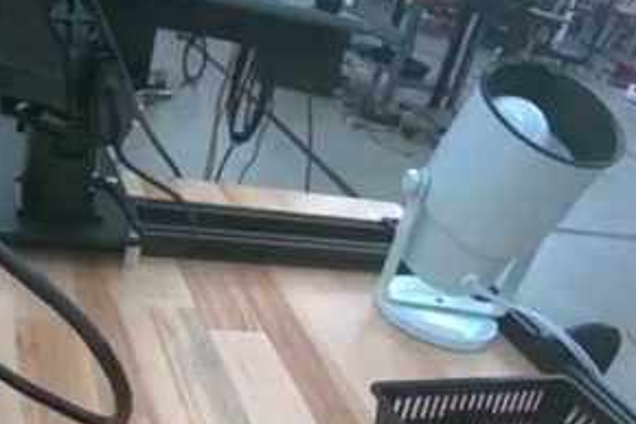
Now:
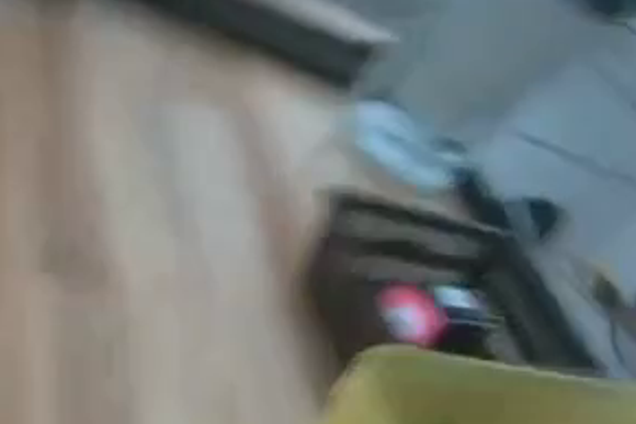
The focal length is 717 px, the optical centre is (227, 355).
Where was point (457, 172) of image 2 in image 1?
[501, 319]
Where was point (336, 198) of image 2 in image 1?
[383, 395]
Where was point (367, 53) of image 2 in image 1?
[382, 231]
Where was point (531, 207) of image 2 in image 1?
[586, 338]
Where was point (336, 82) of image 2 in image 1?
[360, 265]
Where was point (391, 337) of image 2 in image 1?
out of view
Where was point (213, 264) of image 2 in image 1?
out of view
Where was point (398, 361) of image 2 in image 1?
out of view
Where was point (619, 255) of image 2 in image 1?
out of view
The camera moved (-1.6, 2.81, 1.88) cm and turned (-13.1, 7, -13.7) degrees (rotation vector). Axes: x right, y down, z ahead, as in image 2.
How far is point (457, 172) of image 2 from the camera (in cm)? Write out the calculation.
In image 1: (501, 319)
Lens distortion: small
Corrected for the turn = (501, 319) rotated by (13.1, -7, 13.7) degrees = (431, 212)
Shift in y = 212 - 172 = 40 px
Pixels from centre = 212 - 355 = -143 px
Depth = (focal length × move down - pixels from centre × move ahead) / shift = (717 × 2.81 - (-143) × 1.88) / 40 = (2014.77 - (-268.84)) / 40 = 2283.61 / 40 = 57.1 cm
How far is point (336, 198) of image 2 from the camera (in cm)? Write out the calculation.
In image 1: (383, 395)
Lens distortion: small
Corrected for the turn = (383, 395) rotated by (13.1, -7, 13.7) degrees = (300, 257)
Shift in y = 257 - 198 = 59 px
Pixels from centre = 257 - 355 = -98 px
Depth = (focal length × move down - pixels from centre × move ahead) / shift = (717 × 2.81 - (-98) × 1.88) / 59 = (2014.77 - (-184.24)) / 59 = 2199.01 / 59 = 37.3 cm
